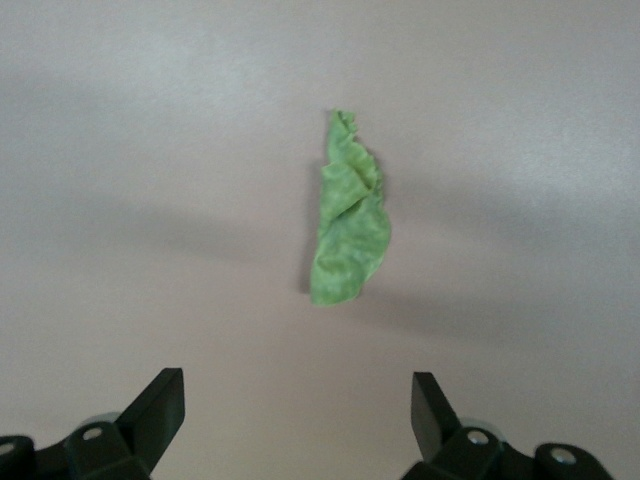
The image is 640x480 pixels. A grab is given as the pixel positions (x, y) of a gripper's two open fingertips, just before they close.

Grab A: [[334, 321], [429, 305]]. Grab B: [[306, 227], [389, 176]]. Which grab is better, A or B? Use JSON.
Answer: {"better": "B", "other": "misses"}

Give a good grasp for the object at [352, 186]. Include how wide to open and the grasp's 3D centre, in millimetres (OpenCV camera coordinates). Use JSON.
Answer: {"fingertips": [[298, 217], [398, 187]], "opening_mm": 82, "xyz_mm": [19, -33, 306]}

